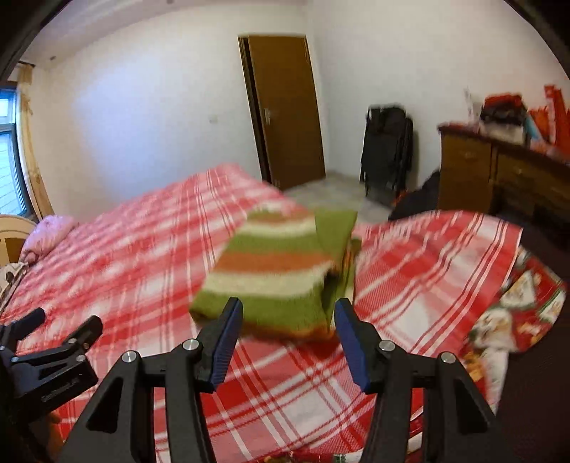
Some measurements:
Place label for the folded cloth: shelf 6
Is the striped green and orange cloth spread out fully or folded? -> It is loosely folded.
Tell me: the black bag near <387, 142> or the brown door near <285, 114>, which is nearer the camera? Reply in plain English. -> Comparing how far the black bag near <387, 142> and the brown door near <285, 114> are from the camera, the nearer is the black bag.
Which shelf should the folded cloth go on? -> The folded cloth should go on shelf 6.
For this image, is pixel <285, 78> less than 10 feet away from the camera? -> yes
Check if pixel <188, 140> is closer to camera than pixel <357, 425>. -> no
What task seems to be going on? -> Folding a striped cloth
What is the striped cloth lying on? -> A bed with a red and white checked cover
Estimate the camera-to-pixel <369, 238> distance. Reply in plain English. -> The z-distance from the camera to pixel <369, 238> is 1.5 feet.
